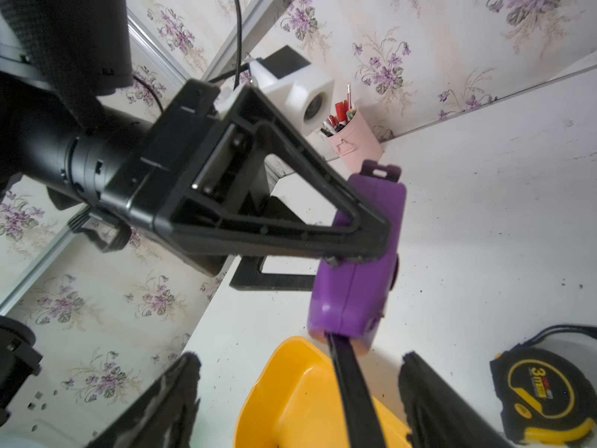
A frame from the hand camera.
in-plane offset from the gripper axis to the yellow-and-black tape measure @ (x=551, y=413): 19 cm right and 12 cm down.
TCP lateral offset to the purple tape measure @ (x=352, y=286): 2 cm right.
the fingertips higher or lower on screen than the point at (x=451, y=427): Higher.
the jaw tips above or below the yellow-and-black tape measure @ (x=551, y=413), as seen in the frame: Above.
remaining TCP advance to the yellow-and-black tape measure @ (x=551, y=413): 5 cm.
